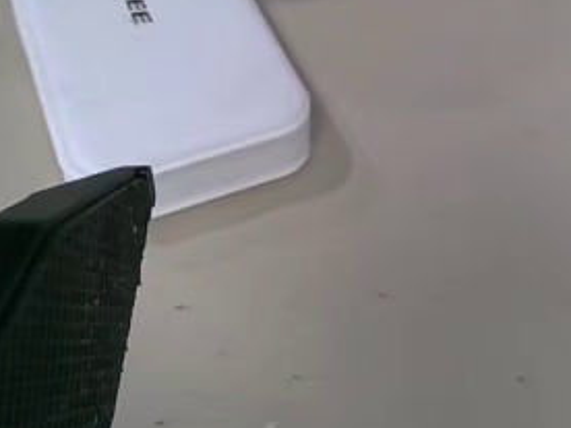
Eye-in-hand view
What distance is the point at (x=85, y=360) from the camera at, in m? Its depth is about 0.083m.
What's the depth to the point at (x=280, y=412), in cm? Somewhere near 23.6cm.
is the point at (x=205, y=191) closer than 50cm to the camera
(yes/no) Yes.
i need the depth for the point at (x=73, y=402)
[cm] Looks like 8.0cm.
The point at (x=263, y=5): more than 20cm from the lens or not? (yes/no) Yes.
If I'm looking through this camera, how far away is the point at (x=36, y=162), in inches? Estimated at 11.9in.
